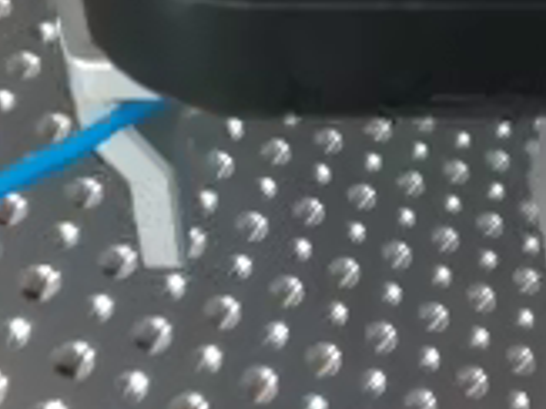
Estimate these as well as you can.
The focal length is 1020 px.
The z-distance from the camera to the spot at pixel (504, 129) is 0.335 m.
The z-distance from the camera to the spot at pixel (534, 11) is 0.084 m.
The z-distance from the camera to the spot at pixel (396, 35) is 0.086 m.
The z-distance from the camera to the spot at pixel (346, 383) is 0.252 m.
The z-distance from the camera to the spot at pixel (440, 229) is 0.297 m.
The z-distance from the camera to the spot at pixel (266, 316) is 0.253 m.
